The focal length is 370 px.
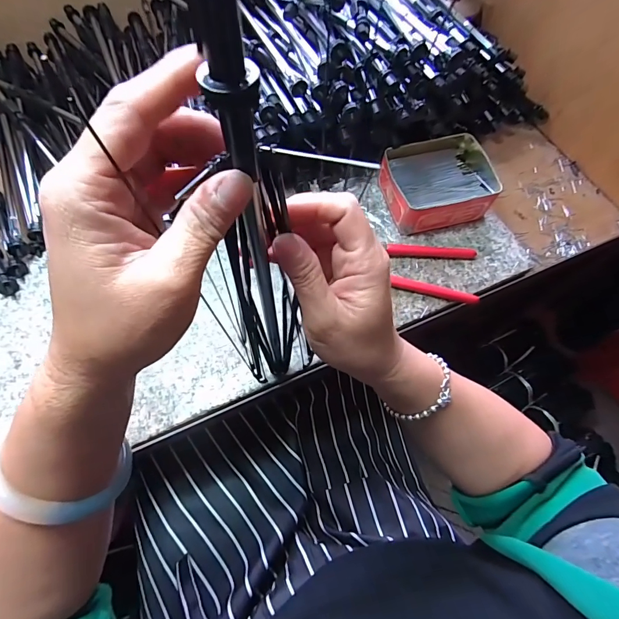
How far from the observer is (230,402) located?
37.1cm

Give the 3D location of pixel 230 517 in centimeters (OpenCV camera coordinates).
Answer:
(-9.5, 24.9, 43.8)

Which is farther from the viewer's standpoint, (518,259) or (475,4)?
(475,4)

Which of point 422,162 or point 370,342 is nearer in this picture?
point 370,342

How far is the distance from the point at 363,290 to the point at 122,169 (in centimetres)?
12.7

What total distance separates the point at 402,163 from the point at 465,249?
13.4 centimetres

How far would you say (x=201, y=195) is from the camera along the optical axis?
0.144m

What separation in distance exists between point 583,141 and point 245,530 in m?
0.678

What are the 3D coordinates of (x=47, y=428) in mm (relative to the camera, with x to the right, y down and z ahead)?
(-111, 51, 155)

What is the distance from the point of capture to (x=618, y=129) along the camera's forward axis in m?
0.467

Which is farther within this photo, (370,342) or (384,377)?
(384,377)

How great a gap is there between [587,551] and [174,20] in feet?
2.204

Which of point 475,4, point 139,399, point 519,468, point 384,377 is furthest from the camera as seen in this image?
point 475,4

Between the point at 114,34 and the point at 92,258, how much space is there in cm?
53.4

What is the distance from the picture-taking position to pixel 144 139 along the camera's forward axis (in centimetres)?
13.3

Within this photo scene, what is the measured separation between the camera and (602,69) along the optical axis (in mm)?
452

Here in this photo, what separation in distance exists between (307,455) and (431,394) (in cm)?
28.3

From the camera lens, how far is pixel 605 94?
18.20 inches

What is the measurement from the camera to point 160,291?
0.134 meters

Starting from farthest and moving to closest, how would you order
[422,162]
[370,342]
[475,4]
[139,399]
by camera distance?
[475,4]
[422,162]
[139,399]
[370,342]

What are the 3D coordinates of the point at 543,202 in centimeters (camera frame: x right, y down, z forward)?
(32.3, -14.8, 50.6)

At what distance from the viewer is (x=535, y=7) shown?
49.2cm

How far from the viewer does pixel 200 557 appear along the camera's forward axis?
0.422 metres
